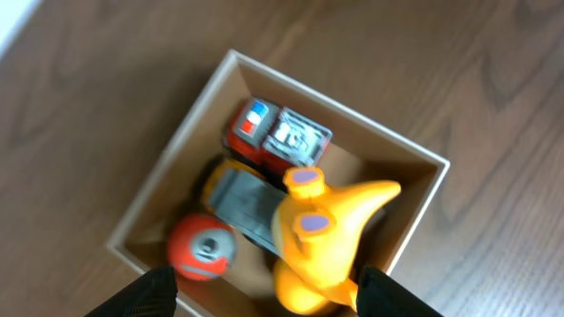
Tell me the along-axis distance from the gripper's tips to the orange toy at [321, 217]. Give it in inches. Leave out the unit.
3.5
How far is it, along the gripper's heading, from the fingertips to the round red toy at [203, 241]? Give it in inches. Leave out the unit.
5.1
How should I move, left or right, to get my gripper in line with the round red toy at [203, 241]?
left
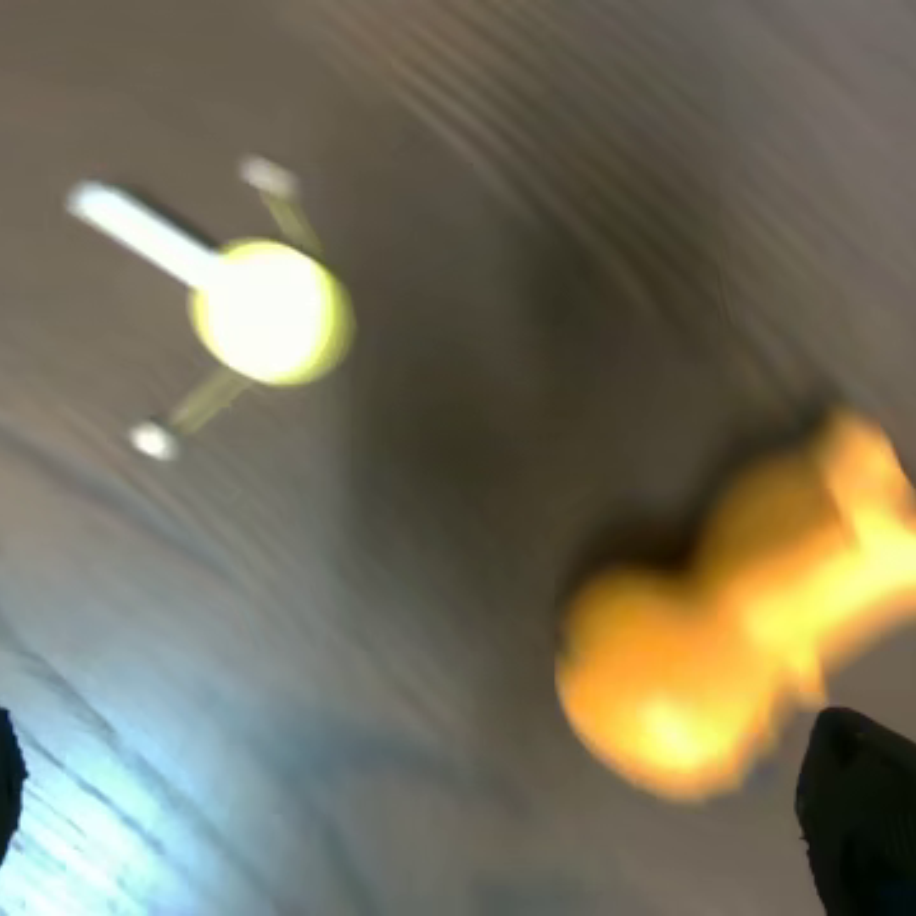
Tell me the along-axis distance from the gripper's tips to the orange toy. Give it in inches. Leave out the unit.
5.6
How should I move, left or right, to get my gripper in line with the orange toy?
right
